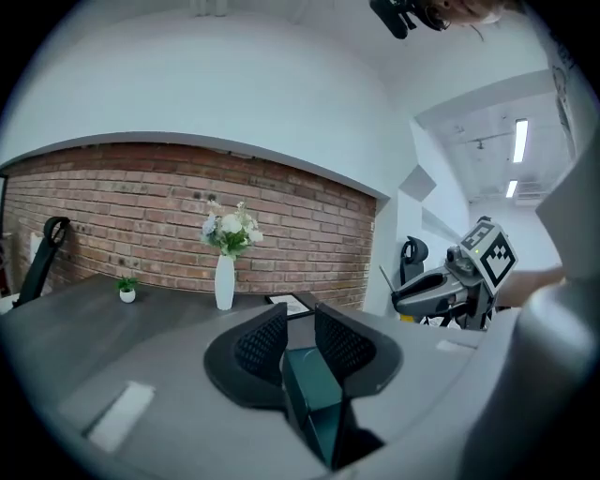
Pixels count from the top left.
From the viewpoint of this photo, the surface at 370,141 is 31.0 in away.
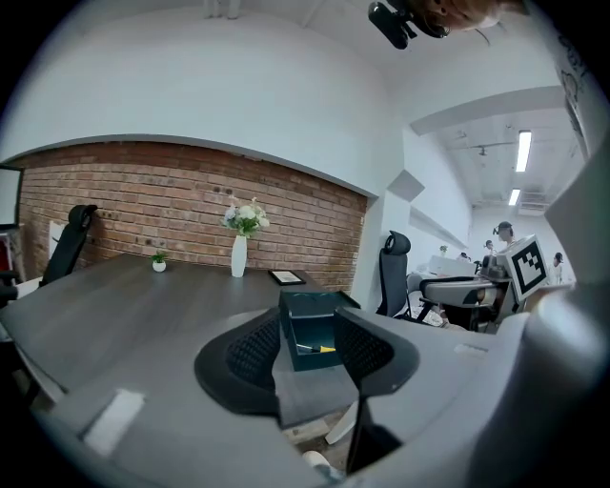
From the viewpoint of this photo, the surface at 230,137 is 23.4 in away.
